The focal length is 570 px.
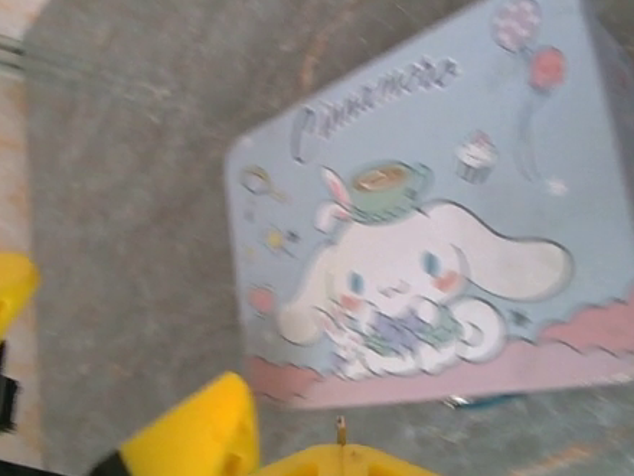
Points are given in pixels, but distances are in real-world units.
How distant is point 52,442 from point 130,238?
25.1cm

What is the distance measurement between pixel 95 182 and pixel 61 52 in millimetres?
180

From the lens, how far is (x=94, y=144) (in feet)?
1.830

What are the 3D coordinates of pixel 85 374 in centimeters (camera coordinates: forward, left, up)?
(53.9, 21.9, -13.0)

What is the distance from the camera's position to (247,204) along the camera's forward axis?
0.877 feet

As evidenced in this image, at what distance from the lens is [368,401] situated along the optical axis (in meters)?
0.210

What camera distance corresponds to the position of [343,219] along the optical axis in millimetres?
225

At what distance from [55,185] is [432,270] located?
0.532 m

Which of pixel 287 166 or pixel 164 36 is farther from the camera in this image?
pixel 164 36

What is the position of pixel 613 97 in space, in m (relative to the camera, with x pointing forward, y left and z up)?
(0.160, -0.086, 0.041)

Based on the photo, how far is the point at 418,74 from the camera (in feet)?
0.672

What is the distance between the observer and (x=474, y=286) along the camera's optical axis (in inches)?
7.23

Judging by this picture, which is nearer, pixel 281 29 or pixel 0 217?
pixel 281 29

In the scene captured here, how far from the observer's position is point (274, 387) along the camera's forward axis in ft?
0.810

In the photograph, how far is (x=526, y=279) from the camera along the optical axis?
17.1cm

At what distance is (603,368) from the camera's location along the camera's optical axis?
154mm

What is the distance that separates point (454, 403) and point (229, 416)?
11.9 centimetres

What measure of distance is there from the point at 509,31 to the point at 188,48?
328mm

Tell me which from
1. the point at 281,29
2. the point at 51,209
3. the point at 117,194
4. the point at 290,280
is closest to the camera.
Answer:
the point at 290,280

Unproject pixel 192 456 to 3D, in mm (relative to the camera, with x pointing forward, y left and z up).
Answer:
(203, 45, -79)

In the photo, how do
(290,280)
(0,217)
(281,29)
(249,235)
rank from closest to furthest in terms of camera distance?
(290,280)
(249,235)
(281,29)
(0,217)

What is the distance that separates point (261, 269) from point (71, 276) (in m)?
0.388
